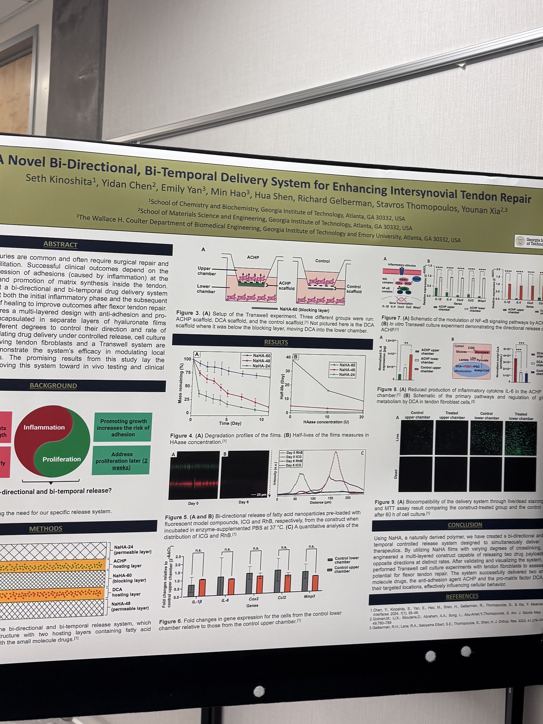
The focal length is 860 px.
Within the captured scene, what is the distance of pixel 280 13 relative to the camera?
274 cm

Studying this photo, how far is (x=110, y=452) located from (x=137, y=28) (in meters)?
2.26

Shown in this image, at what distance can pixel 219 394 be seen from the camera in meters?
1.88

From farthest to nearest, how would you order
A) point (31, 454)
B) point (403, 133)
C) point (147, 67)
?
1. point (147, 67)
2. point (403, 133)
3. point (31, 454)

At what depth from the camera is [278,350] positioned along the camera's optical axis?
1.90 metres

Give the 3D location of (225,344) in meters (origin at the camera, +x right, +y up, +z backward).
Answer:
(-0.10, 0.04, -1.88)

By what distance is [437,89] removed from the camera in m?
2.23

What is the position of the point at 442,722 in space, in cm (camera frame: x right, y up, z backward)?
(44, -91, -225)

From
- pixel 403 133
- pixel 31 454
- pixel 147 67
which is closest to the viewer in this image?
pixel 31 454

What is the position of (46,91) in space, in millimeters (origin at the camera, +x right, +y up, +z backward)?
(-1058, 1275, -4080)

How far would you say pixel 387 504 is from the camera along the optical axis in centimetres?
193

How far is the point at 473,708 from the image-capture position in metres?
2.16

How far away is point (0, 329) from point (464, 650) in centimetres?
121

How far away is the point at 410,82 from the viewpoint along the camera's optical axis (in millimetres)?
2301

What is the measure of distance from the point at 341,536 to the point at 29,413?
71 cm

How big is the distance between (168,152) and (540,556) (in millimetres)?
1224

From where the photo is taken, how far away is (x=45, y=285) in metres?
1.79

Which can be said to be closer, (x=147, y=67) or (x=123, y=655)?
(x=123, y=655)

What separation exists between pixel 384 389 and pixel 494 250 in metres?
0.41

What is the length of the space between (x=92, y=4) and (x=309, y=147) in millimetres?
1640

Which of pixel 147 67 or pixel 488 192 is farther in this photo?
pixel 147 67

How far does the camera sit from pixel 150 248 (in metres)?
1.84
